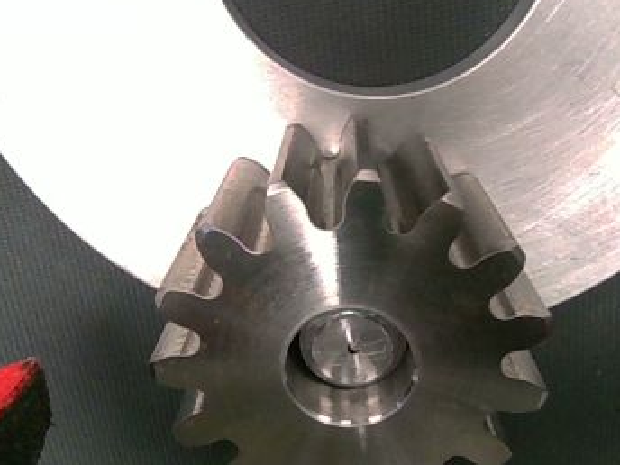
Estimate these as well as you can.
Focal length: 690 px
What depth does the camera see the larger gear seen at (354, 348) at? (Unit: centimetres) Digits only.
9.2
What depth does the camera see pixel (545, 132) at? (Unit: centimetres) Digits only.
10.5
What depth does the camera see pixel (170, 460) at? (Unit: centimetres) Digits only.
13.9
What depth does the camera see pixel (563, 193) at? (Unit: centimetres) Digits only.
10.8
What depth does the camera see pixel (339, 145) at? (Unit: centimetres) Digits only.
10.5
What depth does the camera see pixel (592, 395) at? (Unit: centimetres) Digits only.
13.0
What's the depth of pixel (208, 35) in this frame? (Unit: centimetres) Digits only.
10.1
